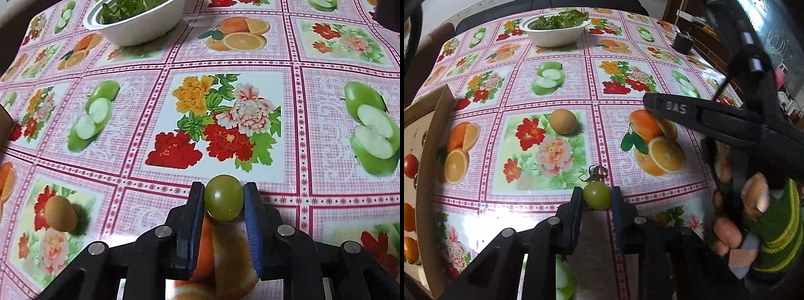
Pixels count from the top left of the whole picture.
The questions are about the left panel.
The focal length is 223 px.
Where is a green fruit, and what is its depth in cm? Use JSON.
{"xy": [224, 200], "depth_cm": 11.2}
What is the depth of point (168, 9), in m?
0.210
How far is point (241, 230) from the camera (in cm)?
11.8
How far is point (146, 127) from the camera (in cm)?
17.2
